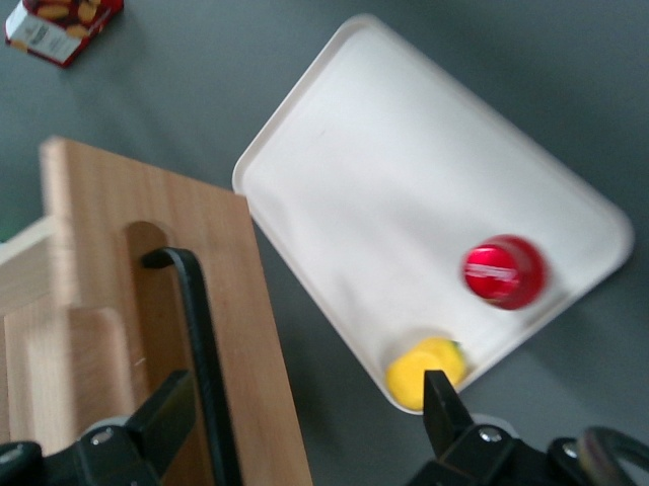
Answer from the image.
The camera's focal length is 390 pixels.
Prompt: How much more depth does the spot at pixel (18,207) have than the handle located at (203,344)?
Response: 64.7 centimetres

